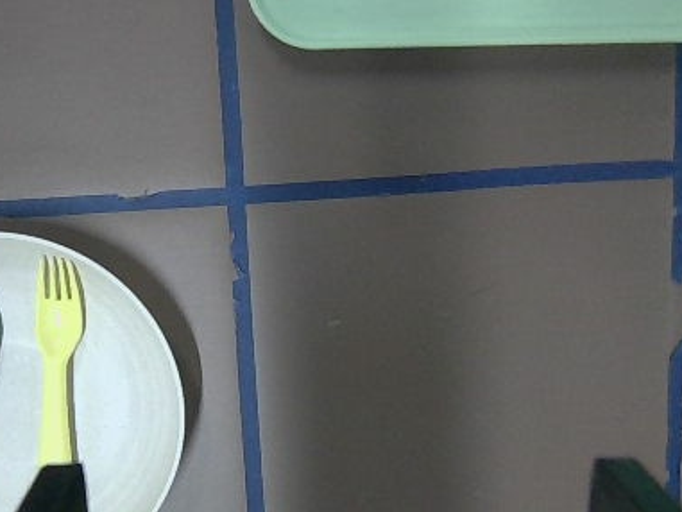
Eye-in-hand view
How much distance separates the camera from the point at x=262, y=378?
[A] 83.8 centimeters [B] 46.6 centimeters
B
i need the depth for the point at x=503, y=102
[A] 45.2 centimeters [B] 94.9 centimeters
A
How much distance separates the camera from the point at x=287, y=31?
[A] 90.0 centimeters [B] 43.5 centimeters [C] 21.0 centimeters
B
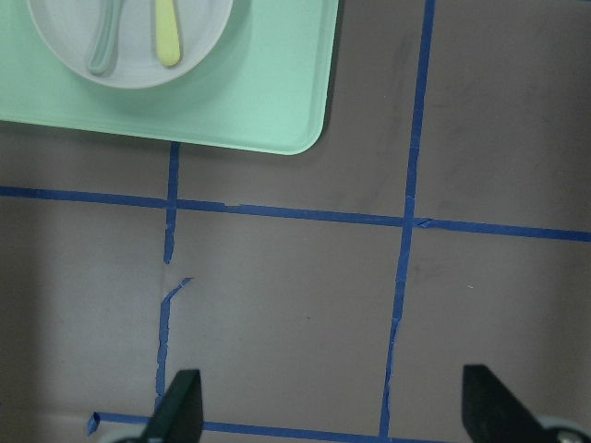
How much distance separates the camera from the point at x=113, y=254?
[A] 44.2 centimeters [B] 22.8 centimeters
A
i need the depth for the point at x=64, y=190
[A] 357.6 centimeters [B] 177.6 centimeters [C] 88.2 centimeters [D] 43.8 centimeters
D
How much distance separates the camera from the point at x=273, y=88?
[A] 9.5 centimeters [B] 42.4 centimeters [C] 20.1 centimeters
B
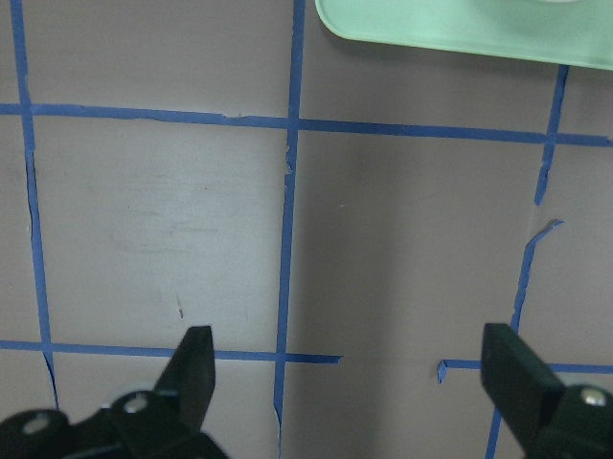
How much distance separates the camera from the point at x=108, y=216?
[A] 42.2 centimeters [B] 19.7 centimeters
A
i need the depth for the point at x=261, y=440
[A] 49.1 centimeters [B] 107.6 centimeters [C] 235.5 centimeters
A
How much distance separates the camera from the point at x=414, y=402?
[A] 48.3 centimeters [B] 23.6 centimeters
A
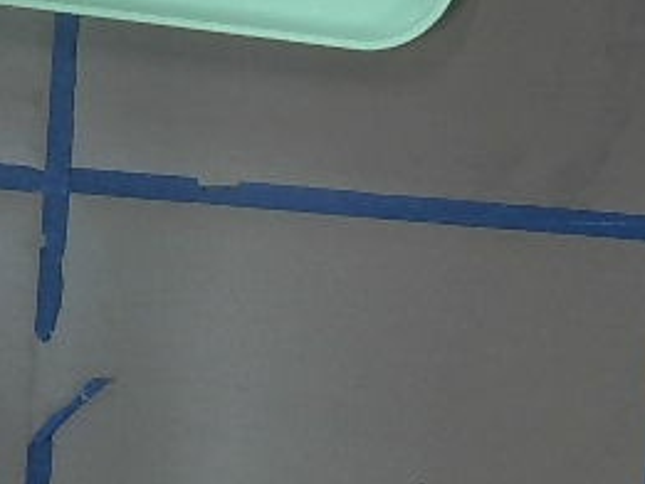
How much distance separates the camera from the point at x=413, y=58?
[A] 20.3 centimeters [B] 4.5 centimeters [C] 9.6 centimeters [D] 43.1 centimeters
D
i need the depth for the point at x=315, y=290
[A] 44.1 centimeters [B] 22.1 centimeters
A
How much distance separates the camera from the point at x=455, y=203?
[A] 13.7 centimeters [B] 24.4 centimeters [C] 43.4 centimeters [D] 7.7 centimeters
C
